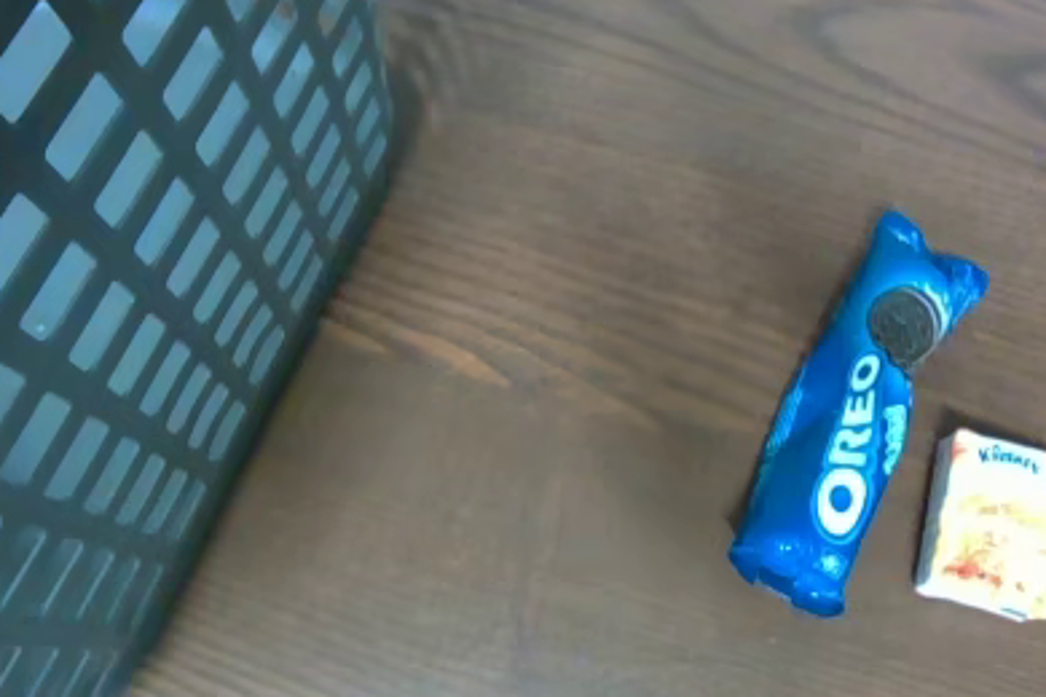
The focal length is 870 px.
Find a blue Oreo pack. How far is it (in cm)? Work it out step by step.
Position in the image: (838, 435)
Edges: (792, 385), (905, 436)
Size in pixels = √((905 − 792)² + (436 − 385)²) = 124 px
Physical size ≈ 5.7 cm
Distance = focal length × physical size / size in pixels = 870 × 5.7 / 124 = 40.0 cm
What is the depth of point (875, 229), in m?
0.447
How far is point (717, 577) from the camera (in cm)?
39.9
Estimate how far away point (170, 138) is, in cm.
24.9
